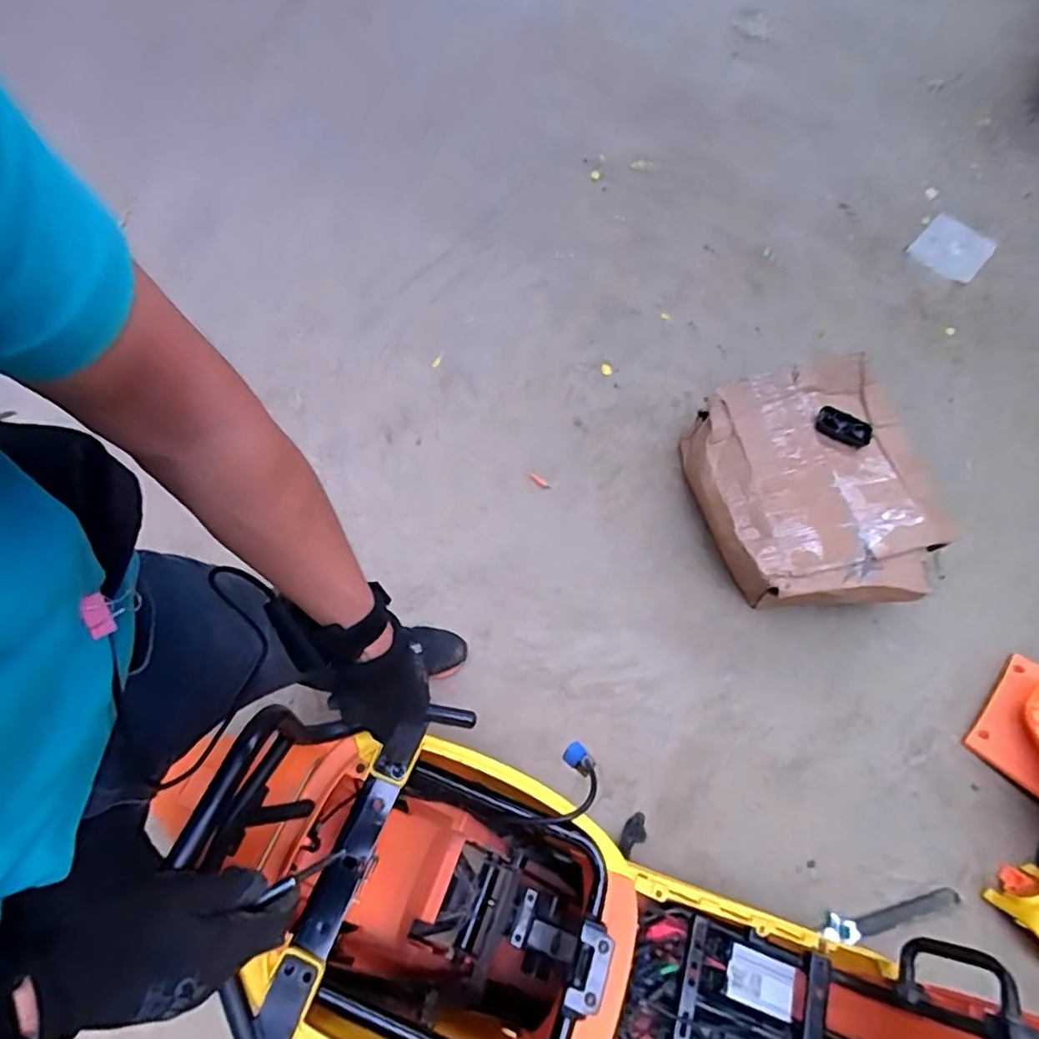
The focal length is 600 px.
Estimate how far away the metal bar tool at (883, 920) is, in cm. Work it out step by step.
Edge pixels: (821, 933), (960, 902)
Actual size across the line of sight: about 25.5 cm
Size in pixels = sqrt((960 - 821)^2 + (933 - 902)^2) = 142 px
Depth = focal length * actual size / size in pixels = 600 * 25.5 / 142 = 107.7 cm
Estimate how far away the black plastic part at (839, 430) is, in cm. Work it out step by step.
Edge pixels: (814, 416), (871, 439)
Actual size across the line of sight: about 12.1 cm
Size in pixels = sqrt((871 - 814)^2 + (439 - 416)^2) = 61 px
Depth = focal length * actual size / size in pixels = 600 * 12.1 / 61 = 119.0 cm
